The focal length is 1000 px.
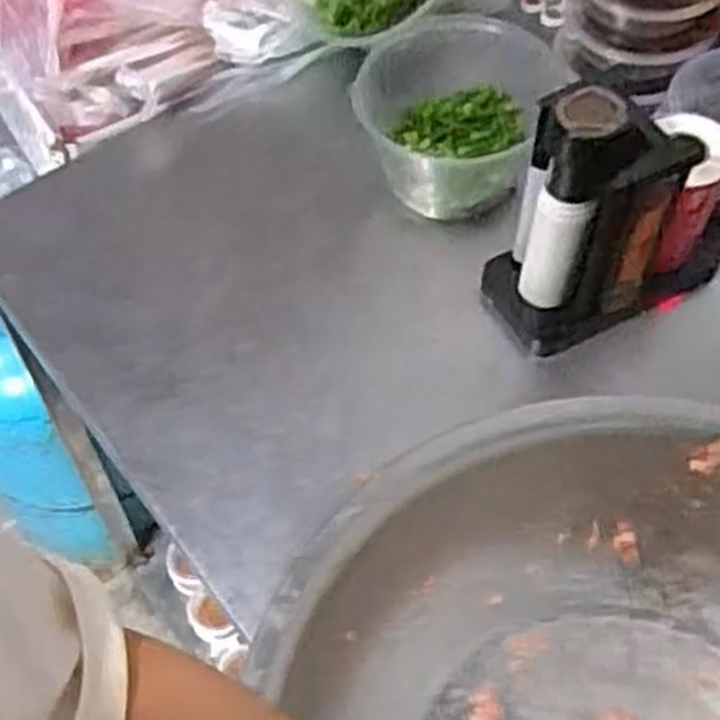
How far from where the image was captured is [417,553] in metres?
0.522

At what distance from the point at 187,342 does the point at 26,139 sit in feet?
1.034

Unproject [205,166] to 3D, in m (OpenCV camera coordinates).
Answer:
(-0.124, -0.151, 0.804)

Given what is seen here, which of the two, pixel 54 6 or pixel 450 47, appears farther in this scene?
pixel 54 6

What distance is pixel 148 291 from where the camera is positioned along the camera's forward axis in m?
0.725

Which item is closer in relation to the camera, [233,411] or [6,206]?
[233,411]

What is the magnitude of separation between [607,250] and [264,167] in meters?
0.303

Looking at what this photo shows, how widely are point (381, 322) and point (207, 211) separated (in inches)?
6.73

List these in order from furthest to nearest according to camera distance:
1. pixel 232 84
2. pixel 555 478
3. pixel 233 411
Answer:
pixel 232 84 → pixel 233 411 → pixel 555 478

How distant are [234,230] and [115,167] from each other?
11.3cm

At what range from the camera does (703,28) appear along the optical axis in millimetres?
699

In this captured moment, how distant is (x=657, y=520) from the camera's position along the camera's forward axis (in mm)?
550

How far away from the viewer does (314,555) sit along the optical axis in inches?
18.75

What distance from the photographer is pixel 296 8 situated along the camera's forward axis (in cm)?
79.9

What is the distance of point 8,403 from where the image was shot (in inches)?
39.92

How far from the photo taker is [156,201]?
0.780m

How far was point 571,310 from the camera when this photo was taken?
0.662m

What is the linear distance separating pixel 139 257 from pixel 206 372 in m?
0.122

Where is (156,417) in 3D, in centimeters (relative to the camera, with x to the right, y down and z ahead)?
(-13.5, 3.9, 65.0)

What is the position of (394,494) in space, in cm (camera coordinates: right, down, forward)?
(1.7, 7.0, 50.8)

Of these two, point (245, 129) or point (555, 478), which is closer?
point (555, 478)

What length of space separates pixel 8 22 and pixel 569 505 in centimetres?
58.8

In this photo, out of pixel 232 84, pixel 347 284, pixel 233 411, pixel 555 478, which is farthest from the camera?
pixel 232 84
